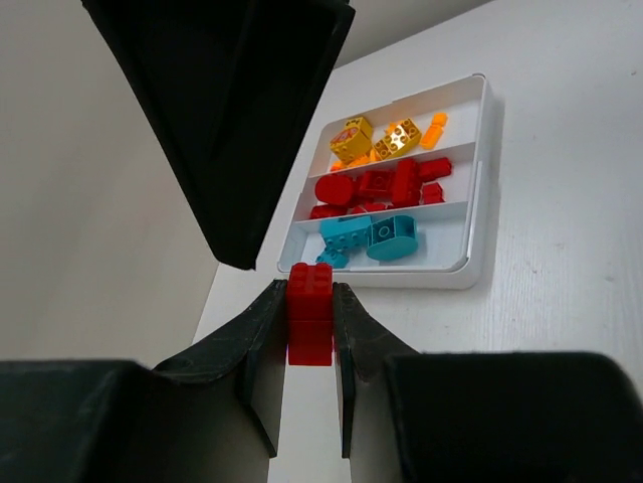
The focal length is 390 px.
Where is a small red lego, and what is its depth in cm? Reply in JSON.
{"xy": [334, 188], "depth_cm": 54.7}
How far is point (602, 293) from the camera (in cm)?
34.2
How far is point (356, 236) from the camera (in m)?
0.495
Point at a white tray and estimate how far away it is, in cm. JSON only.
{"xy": [452, 216], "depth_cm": 45.2}
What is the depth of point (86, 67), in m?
0.545
